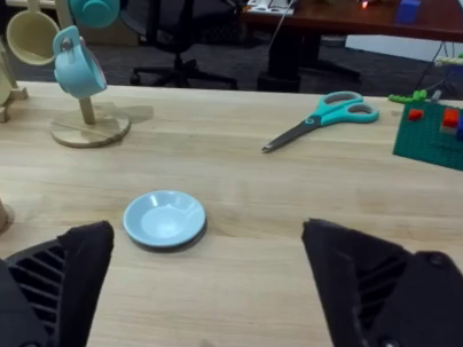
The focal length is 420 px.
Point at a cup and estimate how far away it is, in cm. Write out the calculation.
Location: (79, 75)
Endpoints: (54, 74), (92, 55)
Size in pixels = √((92 - 54)² + (74 - 55)²) = 42 px
True size ≈ 4.7 cm
Depth = focal length · true size / size in pixels = 420 · 4.7 / 42 = 47.0 cm
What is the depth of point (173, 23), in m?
1.95
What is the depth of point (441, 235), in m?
0.41
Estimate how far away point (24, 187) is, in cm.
45.5
